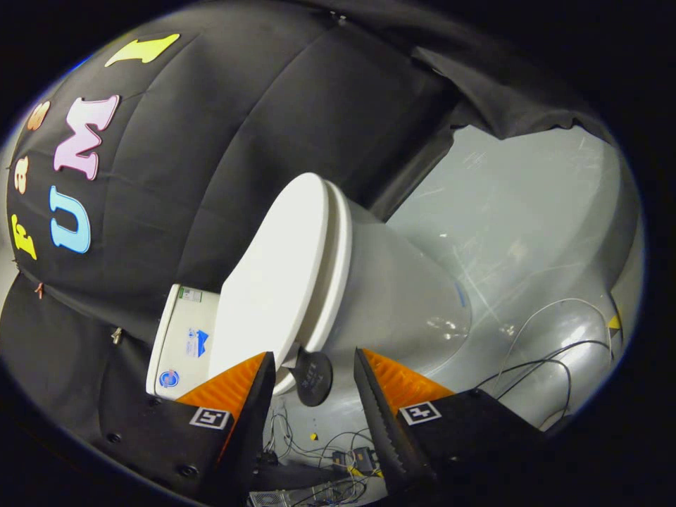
Say how much deeper the surface at <468, 155> sits than the tank near <184, 341>. -> Around 4.5 inches deeper.
How far away from the viewer does the surface at <185, 323> sit? -> It's about 17.7 inches away.
Tell me the distance between the camera and the surface at <435, 158>. -> Maybe 26.3 inches.
